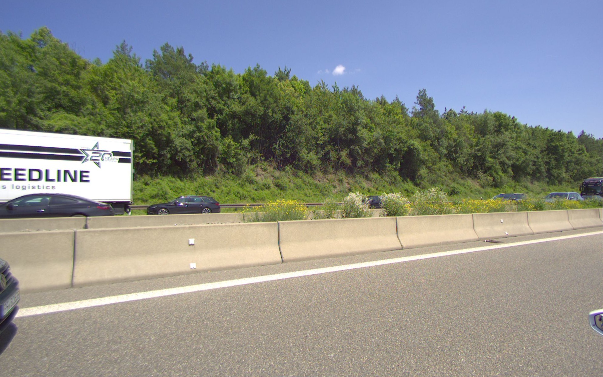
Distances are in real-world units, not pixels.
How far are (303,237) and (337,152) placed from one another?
123 feet

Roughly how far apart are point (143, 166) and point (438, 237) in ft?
44.8

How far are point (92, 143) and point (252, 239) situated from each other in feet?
40.0

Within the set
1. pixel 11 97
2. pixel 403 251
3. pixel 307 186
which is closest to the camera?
pixel 403 251

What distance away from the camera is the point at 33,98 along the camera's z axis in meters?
25.9

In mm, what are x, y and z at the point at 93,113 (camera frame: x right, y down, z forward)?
(-18511, -6524, 27256)

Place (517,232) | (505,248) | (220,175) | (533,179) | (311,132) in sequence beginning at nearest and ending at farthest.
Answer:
(505,248) → (517,232) → (220,175) → (311,132) → (533,179)

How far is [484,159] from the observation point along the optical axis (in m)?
61.3

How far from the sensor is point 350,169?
45.9 meters

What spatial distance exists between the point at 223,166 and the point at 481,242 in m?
30.4

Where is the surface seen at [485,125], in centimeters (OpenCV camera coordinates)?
(3723, -1285, 6327)

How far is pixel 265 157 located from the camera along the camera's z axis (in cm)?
4021

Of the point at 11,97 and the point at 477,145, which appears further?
the point at 477,145

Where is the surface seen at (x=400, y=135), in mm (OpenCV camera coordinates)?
(15201, -8356, 48744)

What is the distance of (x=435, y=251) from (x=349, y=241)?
216cm

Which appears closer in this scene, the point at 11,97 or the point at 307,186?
the point at 11,97

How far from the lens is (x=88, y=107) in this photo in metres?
27.3

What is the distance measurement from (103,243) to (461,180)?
195 ft

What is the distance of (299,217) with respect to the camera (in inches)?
302

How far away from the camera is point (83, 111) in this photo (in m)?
27.9

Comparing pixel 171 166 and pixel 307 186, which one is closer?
pixel 171 166

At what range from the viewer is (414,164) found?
163ft

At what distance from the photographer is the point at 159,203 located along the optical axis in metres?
23.1
